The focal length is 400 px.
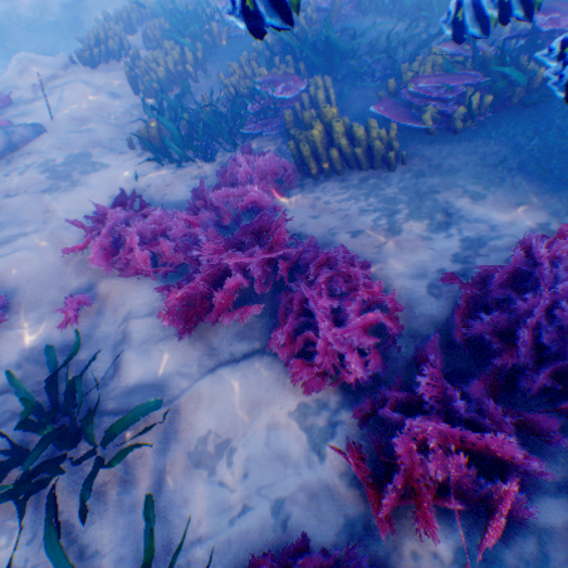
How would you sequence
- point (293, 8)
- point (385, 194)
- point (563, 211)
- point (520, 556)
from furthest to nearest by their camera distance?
point (385, 194), point (563, 211), point (293, 8), point (520, 556)

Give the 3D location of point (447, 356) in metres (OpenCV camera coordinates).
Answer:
(1.29, 0.56, 3.40)

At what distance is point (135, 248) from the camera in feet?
15.7

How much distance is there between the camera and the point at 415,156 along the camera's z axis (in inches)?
226

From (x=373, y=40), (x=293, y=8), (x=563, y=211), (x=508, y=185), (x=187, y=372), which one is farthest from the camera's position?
(x=373, y=40)

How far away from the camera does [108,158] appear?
7371 millimetres

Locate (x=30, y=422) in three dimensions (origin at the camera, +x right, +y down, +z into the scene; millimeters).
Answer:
(-2242, 1221, 3410)

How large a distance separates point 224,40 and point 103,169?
4.73 metres

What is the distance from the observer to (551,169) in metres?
4.84

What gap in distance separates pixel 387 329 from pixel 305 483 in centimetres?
138

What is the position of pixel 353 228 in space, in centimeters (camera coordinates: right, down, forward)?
(79, -66, 475)

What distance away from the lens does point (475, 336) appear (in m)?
3.23

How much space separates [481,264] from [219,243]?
2626mm

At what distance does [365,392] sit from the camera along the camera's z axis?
10.4 feet

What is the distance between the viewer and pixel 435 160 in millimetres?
5531

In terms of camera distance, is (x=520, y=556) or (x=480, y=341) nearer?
(x=520, y=556)

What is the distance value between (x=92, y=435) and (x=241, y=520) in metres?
1.50

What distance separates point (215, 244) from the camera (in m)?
4.11

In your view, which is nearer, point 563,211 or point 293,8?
point 293,8

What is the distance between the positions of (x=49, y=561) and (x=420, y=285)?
377 cm

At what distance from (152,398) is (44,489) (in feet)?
3.74

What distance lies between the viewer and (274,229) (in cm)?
439

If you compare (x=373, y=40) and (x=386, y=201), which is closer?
(x=386, y=201)
